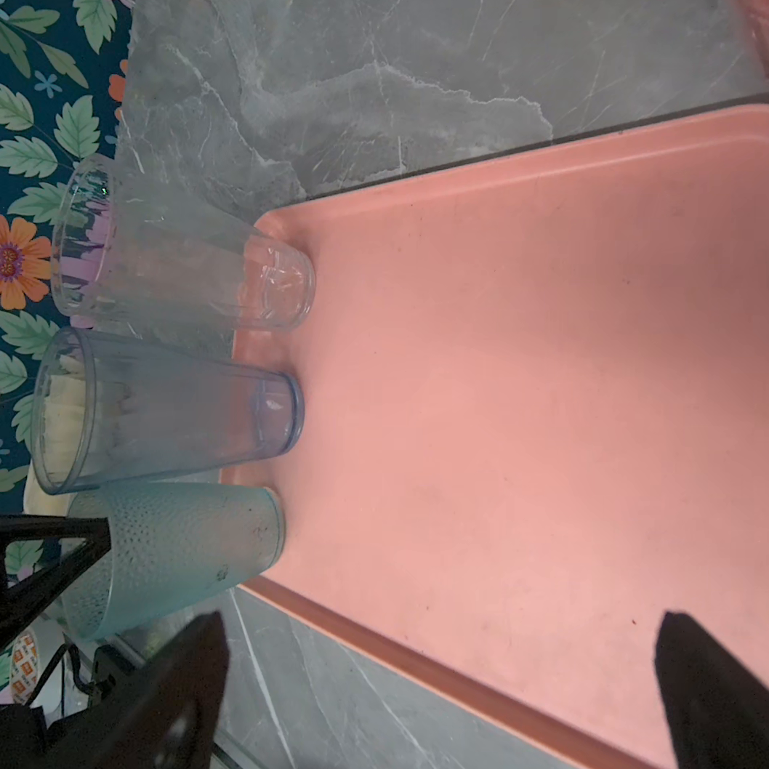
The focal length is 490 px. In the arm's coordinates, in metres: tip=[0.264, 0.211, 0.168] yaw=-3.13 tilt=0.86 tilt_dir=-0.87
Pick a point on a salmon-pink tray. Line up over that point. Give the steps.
Salmon-pink tray: at (558, 354)
Where the gripper would land: (639, 535)
Offset right in the picture ≈ -0.033 m
Offset up in the picture ≈ 0.080 m
Picture right, in the arm's axes = (cos(yaw), sin(yaw)) = (cos(-3.13), sin(-3.13)) = (-1.000, -0.012)
Picture up, in the arm's axes = (-sin(yaw), cos(yaw)) = (0.012, -1.000)
Move = offset right × picture right + offset up × picture up = -0.033 × (-1.000, -0.012) + 0.080 × (0.012, -1.000) = (0.034, -0.080) m
Goal = tip + move = (0.264, 0.211) + (0.034, -0.080) = (0.298, 0.131) m
Length of the move = √(0.034² + (-0.080)²) = 0.087 m
Already lined up (within 0.02 m)? 0.087 ≥ 0.02, so no
